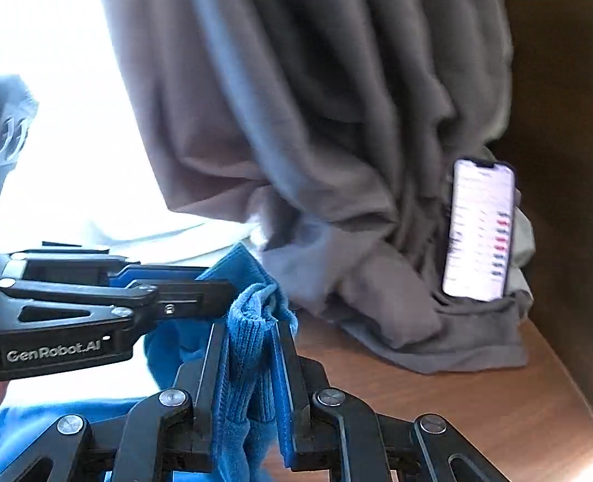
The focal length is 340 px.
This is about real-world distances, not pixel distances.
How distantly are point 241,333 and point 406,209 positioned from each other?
0.216 meters

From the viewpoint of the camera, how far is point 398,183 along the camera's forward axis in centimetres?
26.7

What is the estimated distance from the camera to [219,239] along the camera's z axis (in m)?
0.477

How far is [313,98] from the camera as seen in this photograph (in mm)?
235

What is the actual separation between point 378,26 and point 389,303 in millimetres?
207

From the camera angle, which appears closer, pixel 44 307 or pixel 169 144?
pixel 44 307

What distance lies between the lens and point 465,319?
0.943 ft

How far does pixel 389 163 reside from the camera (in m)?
0.249

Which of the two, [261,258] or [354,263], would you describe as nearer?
[354,263]

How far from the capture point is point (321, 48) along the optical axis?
201 millimetres

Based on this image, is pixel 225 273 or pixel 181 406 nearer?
pixel 181 406

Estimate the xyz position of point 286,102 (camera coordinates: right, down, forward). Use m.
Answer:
(-0.005, -0.083, 0.193)

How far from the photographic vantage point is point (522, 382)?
9.99 inches

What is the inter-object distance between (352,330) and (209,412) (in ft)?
0.863

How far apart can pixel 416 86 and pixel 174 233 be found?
40.3cm

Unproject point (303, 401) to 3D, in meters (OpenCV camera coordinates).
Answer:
(0.003, 0.041, 0.080)

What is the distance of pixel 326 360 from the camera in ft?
1.022

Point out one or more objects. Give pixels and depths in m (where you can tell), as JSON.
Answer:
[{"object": "blue pants", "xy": [245, 380], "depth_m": 0.117}, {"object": "table", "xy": [506, 435], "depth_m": 0.214}, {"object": "lit phone", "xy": [480, 231], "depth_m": 0.312}, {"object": "brown wall", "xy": [576, 82]}]
